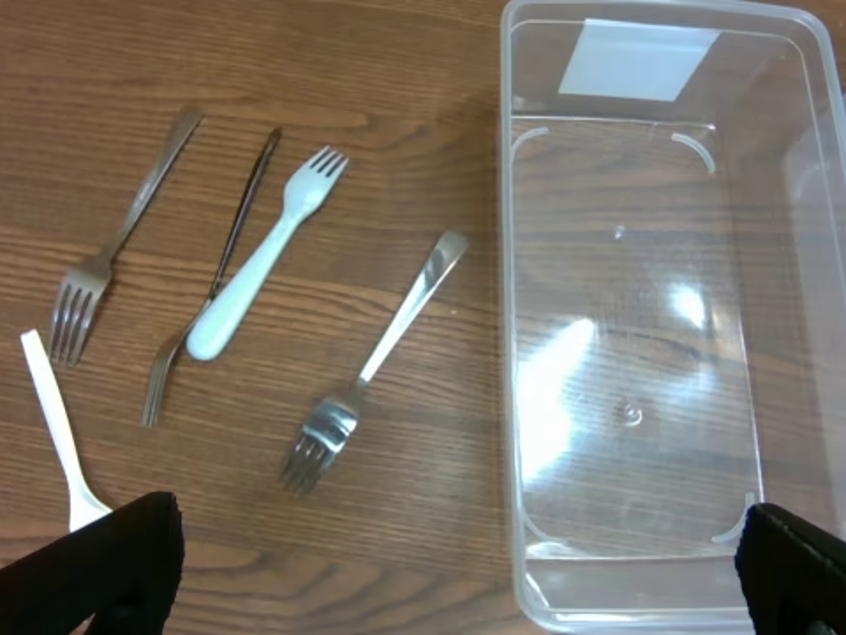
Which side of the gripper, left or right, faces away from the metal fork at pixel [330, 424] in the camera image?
right

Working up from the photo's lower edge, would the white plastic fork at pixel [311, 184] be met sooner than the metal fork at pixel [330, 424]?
no

